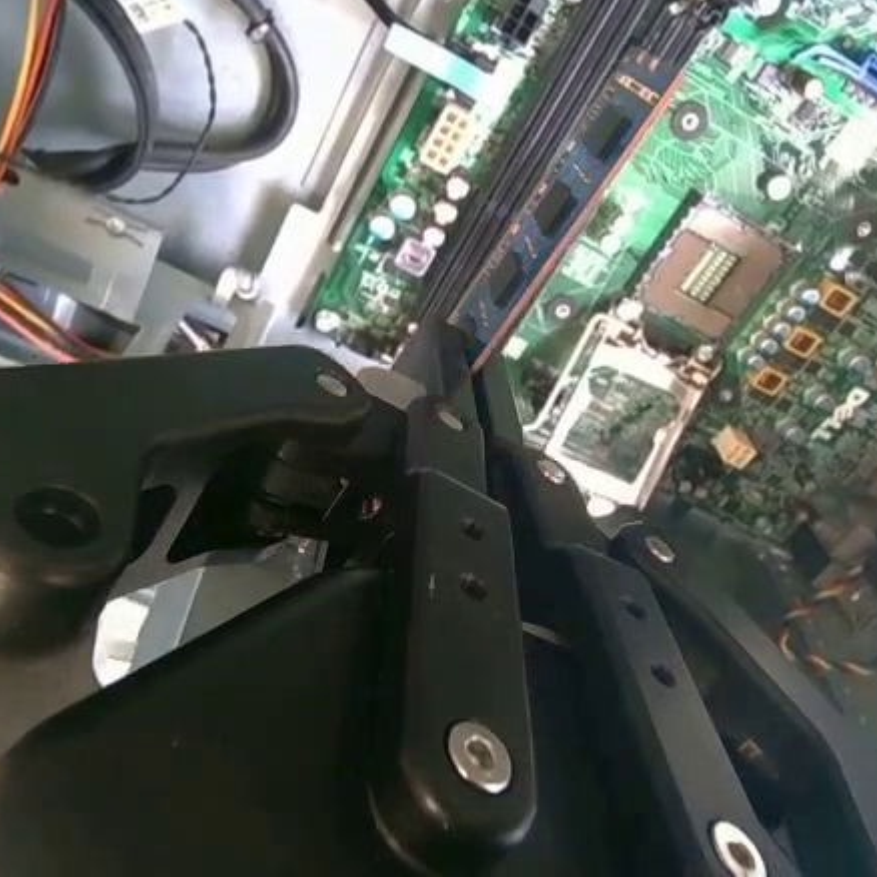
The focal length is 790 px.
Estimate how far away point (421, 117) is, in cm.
25.0
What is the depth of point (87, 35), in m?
0.245
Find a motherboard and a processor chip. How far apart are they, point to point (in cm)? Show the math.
Motherboard: pixel (797, 287), depth ≈ 27.8 cm
Processor chip: pixel (717, 261), depth ≈ 27.4 cm
Gap across the image ≈ 3.1 cm
Depth gap = 27.8 - 27.4 = 0.4 cm
Distance = √(gap across the image² + depth gap²) = √(3.1² + 0.4²) = 3.1 cm
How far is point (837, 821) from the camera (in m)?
0.079
